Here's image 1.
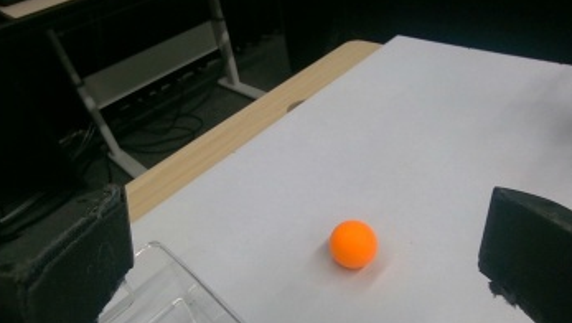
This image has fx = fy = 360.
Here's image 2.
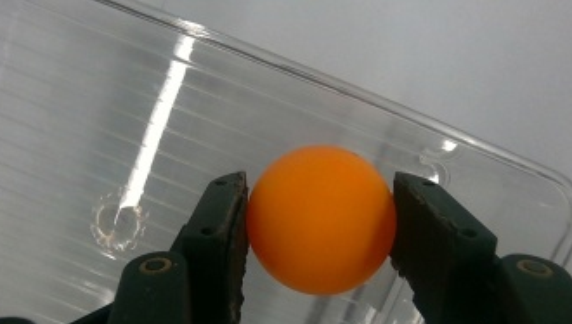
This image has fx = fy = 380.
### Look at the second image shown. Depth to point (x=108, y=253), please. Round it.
I'd say 18 centimetres.

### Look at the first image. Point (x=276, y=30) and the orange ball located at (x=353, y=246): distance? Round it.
Somewhere around 263 centimetres.

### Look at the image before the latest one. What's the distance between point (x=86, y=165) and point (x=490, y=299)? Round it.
About 183 centimetres apart.

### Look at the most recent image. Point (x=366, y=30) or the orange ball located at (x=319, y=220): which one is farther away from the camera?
It would be point (x=366, y=30).

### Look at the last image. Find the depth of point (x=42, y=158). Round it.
Roughly 17 centimetres.

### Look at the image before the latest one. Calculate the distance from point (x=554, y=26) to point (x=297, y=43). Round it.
Around 132 centimetres, point to point.

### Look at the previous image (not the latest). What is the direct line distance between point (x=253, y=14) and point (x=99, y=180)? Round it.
About 155 centimetres apart.

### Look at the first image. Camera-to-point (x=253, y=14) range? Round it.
About 250 centimetres.

